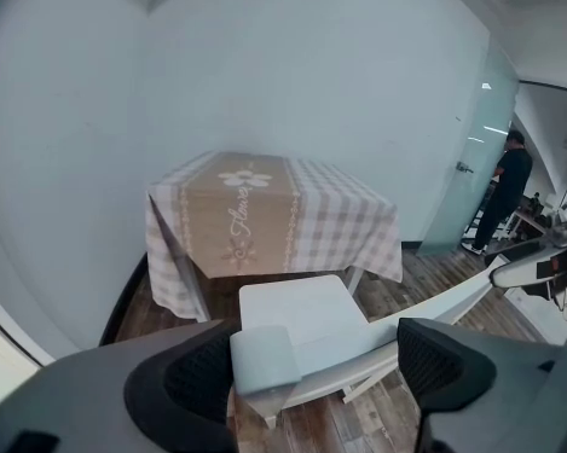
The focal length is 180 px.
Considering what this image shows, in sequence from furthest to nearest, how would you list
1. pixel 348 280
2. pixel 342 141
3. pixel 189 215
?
1. pixel 342 141
2. pixel 348 280
3. pixel 189 215

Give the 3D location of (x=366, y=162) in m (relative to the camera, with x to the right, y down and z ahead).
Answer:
(0.573, -0.464, 1.161)

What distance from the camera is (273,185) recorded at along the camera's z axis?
0.561 meters

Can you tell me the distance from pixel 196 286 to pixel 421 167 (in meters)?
1.750

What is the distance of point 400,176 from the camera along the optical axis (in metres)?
1.240

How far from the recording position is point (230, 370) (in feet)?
0.271

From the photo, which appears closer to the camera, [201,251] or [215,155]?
[201,251]

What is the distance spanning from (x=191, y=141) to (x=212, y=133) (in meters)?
0.130

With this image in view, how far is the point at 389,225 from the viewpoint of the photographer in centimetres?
59.9

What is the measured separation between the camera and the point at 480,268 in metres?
1.429

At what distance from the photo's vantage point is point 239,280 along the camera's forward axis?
1.181 m

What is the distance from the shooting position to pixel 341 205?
544mm

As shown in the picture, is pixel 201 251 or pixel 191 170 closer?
pixel 201 251

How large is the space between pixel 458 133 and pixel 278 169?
5.597 feet

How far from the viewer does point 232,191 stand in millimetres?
501

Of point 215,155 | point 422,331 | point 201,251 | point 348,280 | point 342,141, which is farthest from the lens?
point 342,141

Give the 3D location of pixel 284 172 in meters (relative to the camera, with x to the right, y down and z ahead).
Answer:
(0.001, -0.217, 0.722)

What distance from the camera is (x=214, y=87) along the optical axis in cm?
86.8

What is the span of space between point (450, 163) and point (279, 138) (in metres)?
1.568

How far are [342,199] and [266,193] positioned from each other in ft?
0.760

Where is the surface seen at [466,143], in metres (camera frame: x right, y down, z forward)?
(1.571, -0.788, 1.042)

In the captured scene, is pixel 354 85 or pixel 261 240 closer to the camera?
pixel 261 240

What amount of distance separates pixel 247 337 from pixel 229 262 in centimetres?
54.2
